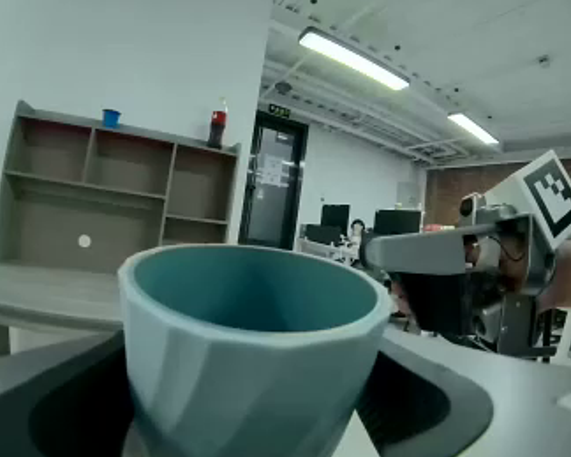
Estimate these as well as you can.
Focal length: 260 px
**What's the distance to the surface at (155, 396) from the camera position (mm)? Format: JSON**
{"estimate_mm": 67}

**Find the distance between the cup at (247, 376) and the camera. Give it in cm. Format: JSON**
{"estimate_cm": 5.9}

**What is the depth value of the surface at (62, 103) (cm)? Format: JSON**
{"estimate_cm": 78.2}

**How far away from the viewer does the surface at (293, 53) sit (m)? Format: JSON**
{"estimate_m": 2.700}

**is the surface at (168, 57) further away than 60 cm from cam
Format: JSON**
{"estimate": true}

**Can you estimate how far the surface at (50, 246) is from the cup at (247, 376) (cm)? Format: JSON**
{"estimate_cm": 118.9}

